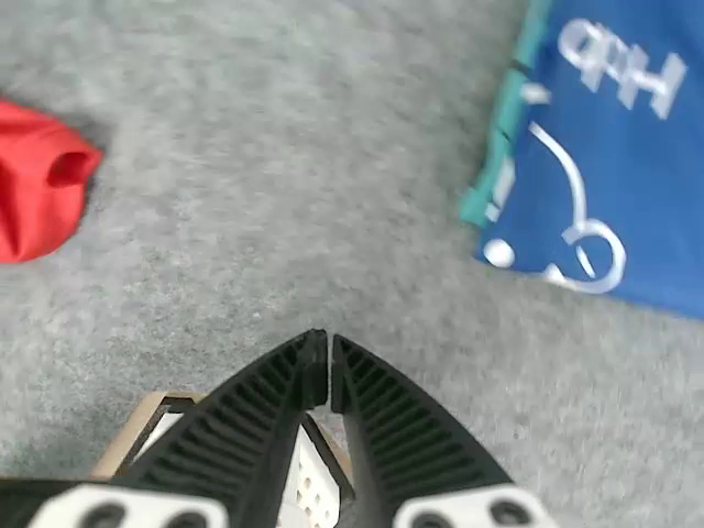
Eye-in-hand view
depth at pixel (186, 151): 209 mm.
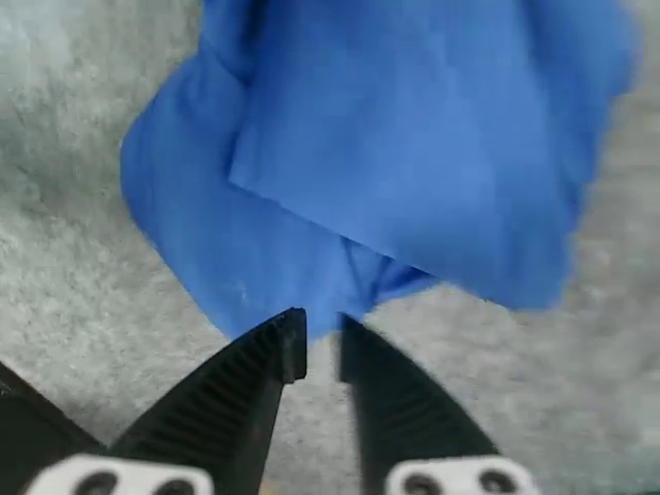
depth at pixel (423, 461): 79 mm.
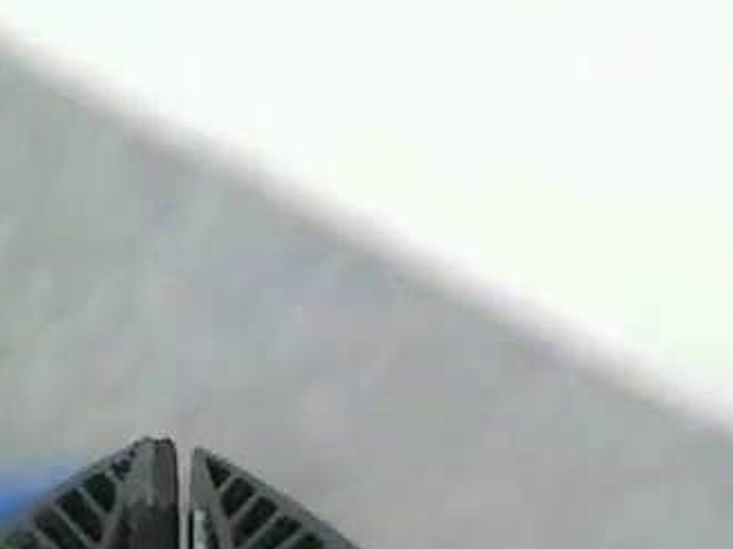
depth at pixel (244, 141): 536 mm.
